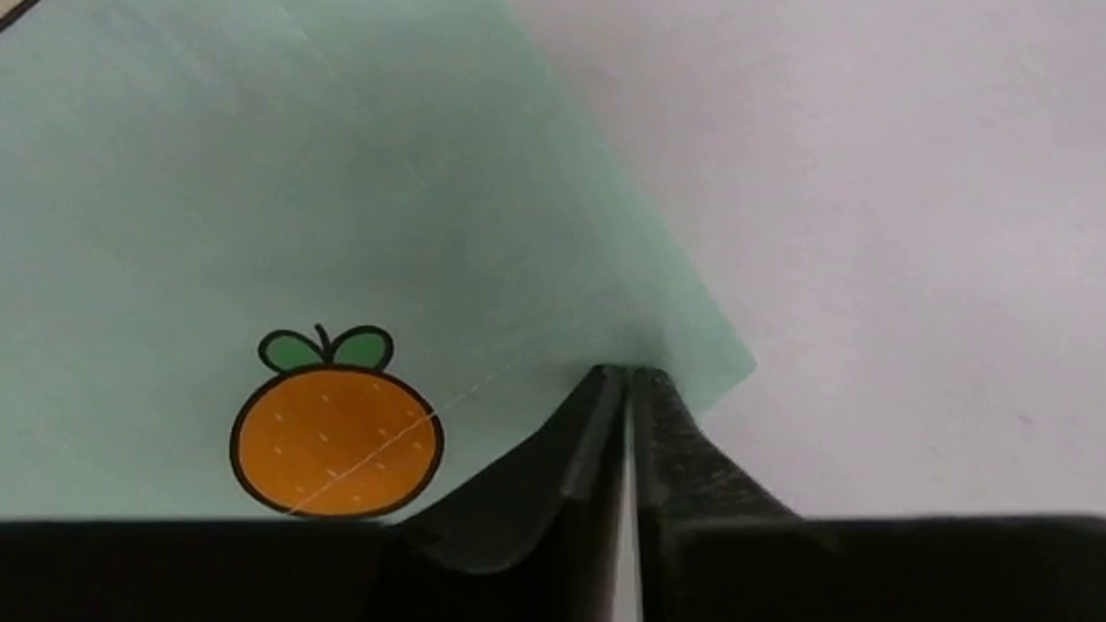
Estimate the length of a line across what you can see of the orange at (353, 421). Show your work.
Real size ≈ 3.5 cm
Edges: (236, 421), (437, 421)
Apparent size = 437 − 236 = 201 px
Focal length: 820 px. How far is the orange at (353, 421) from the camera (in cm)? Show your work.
Distance = focal length × real size / apparent size = 820 × 3.5 / 201 = 14.3 cm
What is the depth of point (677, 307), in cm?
13.9
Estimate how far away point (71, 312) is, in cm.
13.2
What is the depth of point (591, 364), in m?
0.14
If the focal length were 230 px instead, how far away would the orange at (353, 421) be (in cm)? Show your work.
Distance = focal length × real size / apparent size = 230 × 3.5 / 201 = 4.0 cm
